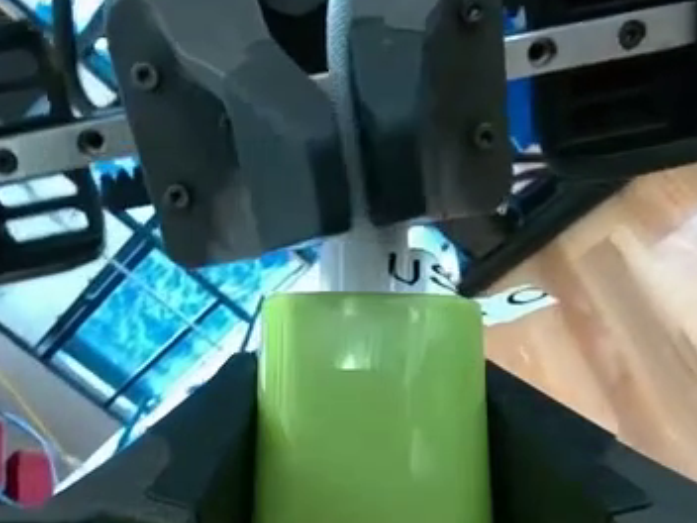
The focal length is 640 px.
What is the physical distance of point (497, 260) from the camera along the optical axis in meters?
0.601

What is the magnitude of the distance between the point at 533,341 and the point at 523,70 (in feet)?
1.277

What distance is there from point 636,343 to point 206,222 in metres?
0.363

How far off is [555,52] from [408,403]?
103mm

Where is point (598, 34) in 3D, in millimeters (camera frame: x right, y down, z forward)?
(58, -53, 153)

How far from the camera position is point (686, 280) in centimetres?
43.4

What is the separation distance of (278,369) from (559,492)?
0.038 m

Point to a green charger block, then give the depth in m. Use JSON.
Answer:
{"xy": [371, 415], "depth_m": 0.085}

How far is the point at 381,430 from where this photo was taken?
0.084 m

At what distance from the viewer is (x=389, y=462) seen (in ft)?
0.272

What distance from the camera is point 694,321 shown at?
0.401 metres

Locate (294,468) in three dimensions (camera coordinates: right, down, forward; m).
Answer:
(-0.007, 0.027, 0.082)

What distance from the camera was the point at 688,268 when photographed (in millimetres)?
440

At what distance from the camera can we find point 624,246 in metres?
0.518

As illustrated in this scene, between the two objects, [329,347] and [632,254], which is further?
[632,254]

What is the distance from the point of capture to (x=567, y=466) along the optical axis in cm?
6.9

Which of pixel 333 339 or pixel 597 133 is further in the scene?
pixel 597 133
